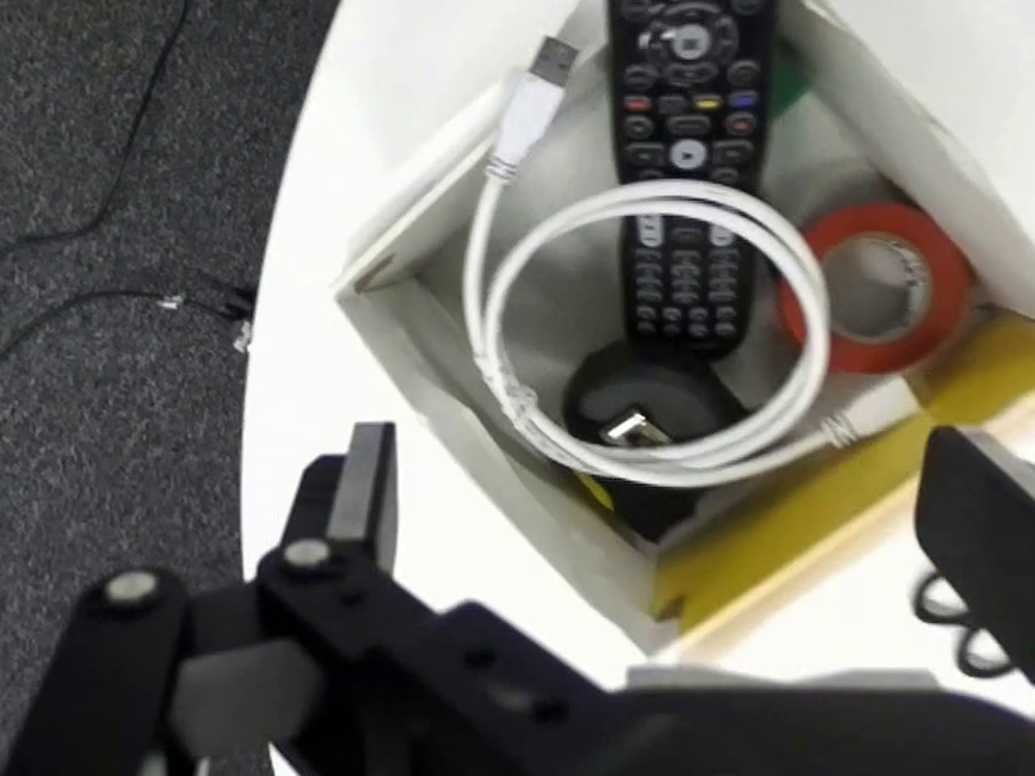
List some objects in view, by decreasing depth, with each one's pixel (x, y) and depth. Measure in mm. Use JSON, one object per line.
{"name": "black tape measure", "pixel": [623, 395], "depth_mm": 369}
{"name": "red tape roll", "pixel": [934, 282], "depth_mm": 363}
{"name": "white USB cable", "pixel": [759, 445], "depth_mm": 357}
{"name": "green object", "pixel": [790, 82], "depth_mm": 356}

